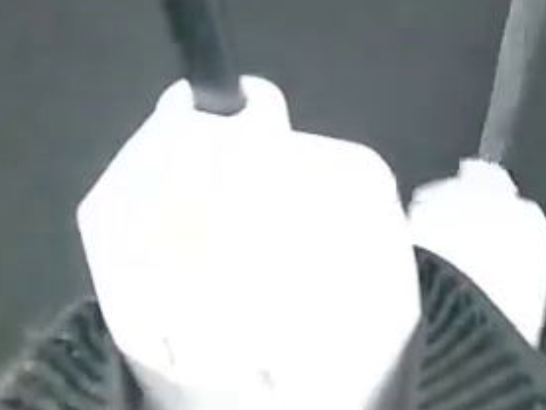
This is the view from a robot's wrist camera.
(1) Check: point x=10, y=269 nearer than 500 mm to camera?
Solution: yes
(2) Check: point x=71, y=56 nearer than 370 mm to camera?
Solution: yes
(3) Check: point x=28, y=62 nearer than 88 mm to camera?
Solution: no
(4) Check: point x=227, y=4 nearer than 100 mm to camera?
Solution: no
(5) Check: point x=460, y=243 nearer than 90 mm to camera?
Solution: no
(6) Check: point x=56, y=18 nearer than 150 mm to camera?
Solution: no
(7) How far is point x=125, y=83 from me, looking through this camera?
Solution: approximately 209 mm
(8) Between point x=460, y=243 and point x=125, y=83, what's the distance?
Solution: approximately 85 mm
